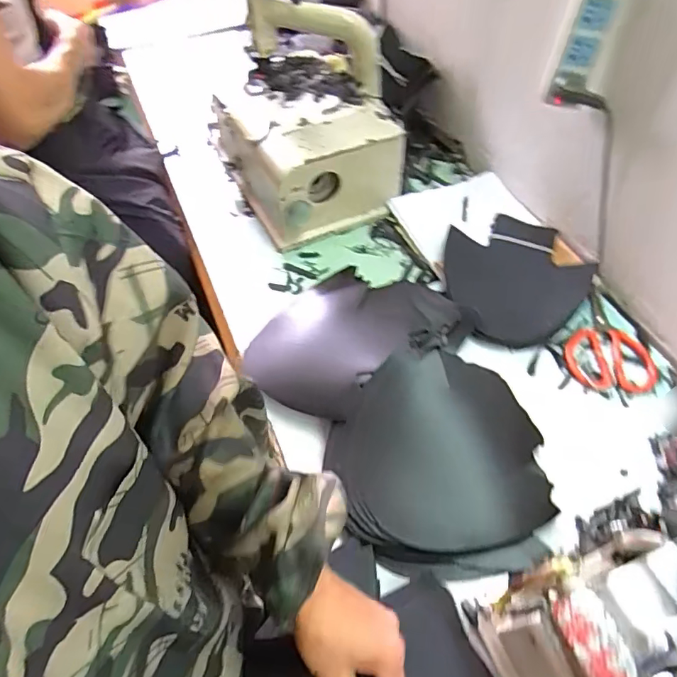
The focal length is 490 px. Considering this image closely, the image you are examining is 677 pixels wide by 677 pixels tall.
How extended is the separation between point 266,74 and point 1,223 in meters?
0.728

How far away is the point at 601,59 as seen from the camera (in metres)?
0.589

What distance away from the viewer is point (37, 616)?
0.752 feet

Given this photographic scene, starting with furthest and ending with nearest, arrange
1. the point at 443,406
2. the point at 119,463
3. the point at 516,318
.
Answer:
the point at 516,318 > the point at 443,406 > the point at 119,463

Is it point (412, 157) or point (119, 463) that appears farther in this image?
point (412, 157)

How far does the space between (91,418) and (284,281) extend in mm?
530

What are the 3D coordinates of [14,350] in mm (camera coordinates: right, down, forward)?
(-149, 6, 227)

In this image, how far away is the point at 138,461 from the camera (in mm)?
292

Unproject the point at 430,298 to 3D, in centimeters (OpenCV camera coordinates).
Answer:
(13.3, -5.8, 71.1)

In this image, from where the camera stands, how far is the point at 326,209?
790 millimetres

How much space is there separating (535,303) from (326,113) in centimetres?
43.8

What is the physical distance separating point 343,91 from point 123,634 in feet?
2.654

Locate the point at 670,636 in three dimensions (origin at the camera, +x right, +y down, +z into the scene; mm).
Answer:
(246, 220, 364)

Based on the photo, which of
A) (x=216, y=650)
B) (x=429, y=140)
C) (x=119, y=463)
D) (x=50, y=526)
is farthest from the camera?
(x=429, y=140)

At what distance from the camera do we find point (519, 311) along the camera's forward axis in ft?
2.268

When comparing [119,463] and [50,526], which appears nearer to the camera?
[50,526]

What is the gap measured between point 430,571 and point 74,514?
0.382 metres

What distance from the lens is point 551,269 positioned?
2.400 feet

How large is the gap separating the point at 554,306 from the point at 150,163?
740mm

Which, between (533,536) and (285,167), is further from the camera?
(285,167)

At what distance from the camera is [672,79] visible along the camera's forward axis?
1.938 ft

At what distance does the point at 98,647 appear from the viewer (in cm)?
26.0

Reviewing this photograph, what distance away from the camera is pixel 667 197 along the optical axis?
27.89 inches
